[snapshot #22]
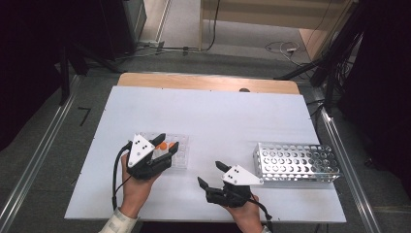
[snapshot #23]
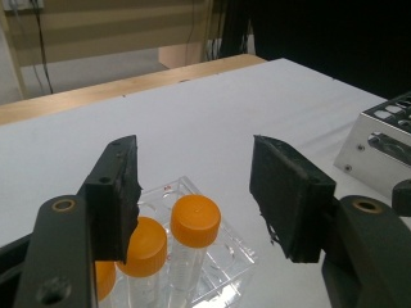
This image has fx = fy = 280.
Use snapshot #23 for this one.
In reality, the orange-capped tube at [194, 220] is 2 cm wide.
